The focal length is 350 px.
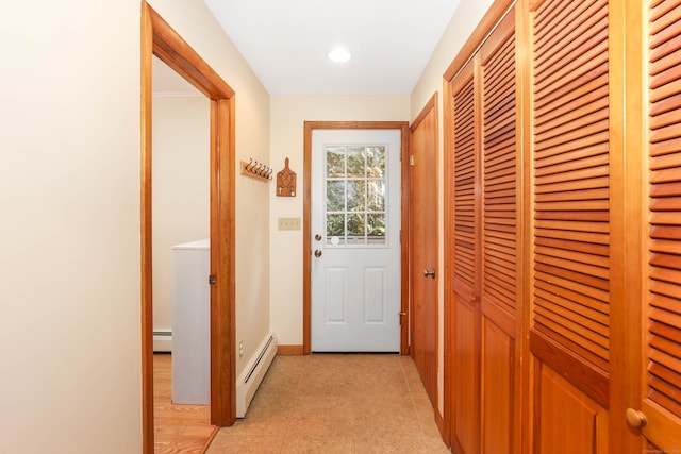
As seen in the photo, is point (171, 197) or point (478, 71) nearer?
point (478, 71)

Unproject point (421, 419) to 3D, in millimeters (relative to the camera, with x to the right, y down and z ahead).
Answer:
(510, 1207, 2221)

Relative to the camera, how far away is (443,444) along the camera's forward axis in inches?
78.2

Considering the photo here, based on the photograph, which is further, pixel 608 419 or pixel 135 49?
pixel 135 49

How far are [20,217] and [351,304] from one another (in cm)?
269

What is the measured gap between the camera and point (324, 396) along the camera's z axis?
2.48m

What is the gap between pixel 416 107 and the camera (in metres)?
2.90

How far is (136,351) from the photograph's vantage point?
1.19 metres

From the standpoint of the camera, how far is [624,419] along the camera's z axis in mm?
730

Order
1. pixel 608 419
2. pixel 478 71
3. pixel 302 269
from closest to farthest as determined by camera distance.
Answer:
pixel 608 419 < pixel 478 71 < pixel 302 269

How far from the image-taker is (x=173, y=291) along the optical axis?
89.6 inches

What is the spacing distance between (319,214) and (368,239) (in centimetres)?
50

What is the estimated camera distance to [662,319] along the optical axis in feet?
2.08

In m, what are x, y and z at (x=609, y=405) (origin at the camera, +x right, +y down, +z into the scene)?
(0.59, 0.39, 0.78)

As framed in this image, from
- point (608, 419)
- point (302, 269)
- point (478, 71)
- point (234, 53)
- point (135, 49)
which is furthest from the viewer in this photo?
point (302, 269)

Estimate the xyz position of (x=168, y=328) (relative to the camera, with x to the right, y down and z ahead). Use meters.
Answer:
(-1.59, 0.94, 3.29)

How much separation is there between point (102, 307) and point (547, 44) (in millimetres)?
1484

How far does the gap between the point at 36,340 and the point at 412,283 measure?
2.69 metres

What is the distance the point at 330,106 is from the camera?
10.5 feet

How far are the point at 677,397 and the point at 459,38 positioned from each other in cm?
174

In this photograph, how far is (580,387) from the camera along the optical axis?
34.5 inches

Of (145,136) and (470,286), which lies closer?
(145,136)

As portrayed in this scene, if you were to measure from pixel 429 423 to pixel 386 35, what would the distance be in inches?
93.6
